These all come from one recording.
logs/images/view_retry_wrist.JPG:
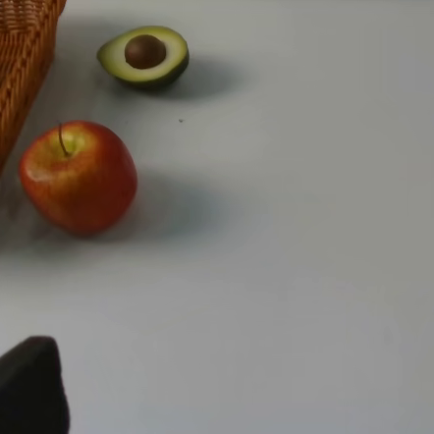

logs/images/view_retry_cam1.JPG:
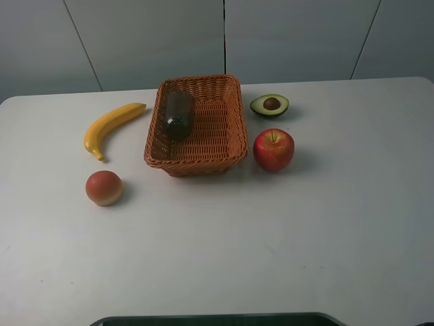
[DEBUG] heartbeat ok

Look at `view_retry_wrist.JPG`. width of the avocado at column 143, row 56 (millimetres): 82
